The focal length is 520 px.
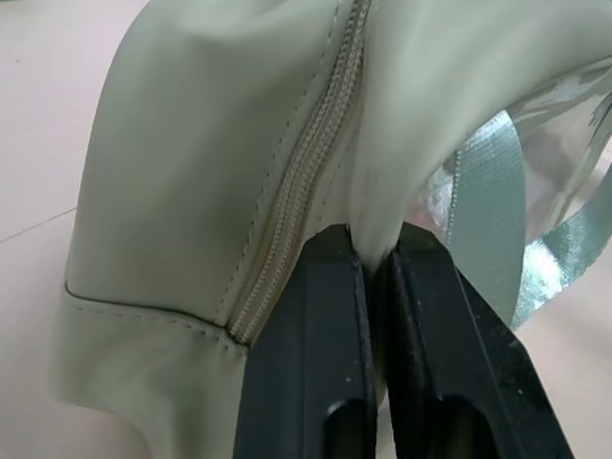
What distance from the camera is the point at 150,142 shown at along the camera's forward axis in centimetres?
11.3

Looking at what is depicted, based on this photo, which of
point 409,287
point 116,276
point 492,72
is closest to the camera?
point 409,287

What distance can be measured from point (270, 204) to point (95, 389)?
7.9 cm

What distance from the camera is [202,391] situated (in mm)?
127

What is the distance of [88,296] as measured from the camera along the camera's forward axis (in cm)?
13.0

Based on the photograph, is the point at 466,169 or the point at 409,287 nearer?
the point at 409,287

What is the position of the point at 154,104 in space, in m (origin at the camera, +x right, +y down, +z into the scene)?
(-0.032, -0.027, 0.111)

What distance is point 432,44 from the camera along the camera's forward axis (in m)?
0.09

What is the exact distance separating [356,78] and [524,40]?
0.116 ft

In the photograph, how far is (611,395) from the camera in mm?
259

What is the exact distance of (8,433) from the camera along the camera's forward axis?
17.3 centimetres

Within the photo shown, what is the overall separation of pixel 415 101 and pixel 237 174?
4.2 centimetres

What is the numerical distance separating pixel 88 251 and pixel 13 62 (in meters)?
0.31

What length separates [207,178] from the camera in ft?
0.37

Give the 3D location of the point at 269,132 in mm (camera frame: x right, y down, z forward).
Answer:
(-7, -20, 106)

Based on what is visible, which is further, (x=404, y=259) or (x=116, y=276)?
(x=116, y=276)

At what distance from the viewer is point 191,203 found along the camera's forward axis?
0.374 ft

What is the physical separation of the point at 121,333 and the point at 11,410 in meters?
0.08

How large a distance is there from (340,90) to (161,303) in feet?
0.22

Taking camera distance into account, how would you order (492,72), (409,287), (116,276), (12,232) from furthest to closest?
(12,232)
(116,276)
(492,72)
(409,287)

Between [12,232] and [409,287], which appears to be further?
[12,232]

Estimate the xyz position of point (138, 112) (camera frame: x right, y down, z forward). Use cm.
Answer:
(-3.6, -2.6, 11.3)

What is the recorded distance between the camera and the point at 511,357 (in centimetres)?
6.5
